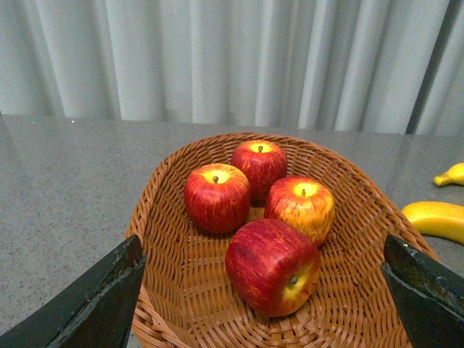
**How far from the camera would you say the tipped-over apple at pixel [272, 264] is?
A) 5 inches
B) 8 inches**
B) 8 inches

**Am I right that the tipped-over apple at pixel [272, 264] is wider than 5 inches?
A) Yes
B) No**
B) No

